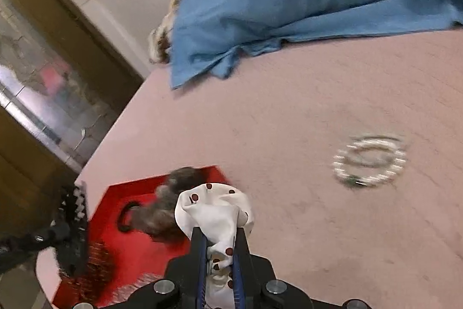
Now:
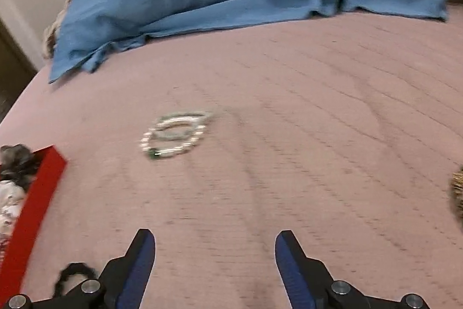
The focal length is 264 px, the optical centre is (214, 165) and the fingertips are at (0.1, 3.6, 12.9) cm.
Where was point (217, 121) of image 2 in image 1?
[413, 148]
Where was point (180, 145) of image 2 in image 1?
[384, 173]
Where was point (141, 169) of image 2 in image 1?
[340, 199]
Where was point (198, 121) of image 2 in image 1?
[395, 146]
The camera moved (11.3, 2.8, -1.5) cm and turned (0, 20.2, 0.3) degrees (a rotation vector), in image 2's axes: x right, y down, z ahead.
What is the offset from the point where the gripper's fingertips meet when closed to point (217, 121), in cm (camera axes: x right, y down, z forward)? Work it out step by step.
Match in image 1: (413, 148)
Lens distortion: too large to triangulate
Depth by eye ≈ 28.1 cm
Right of the camera = (x - centre x) · depth / focal length = (217 - 214) · 28.1 / 264 = 0.3 cm
Down from the camera = (y - centre y) · depth / focal length = (121 - 165) · 28.1 / 264 = -4.7 cm
Offset = (right, down, depth) - fingertips = (0.3, -4.7, 28.1) - (0.1, 3.6, 12.9) = (0.2, -8.3, 15.2) cm
Between the fingers? no
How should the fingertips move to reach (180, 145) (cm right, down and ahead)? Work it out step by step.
Match in image 1: (384, 173)
Lens distortion: too large to triangulate
Depth by eye ≈ 27.5 cm
Right of the camera = (x - centre x) · depth / focal length = (180 - 214) · 27.5 / 264 = -3.5 cm
Down from the camera = (y - centre y) · depth / focal length = (145 - 165) · 27.5 / 264 = -2.1 cm
Offset = (right, down, depth) - fingertips = (-3.5, -2.1, 27.5) - (0.1, 3.6, 12.9) = (-3.6, -5.7, 14.6) cm
Between the fingers? no
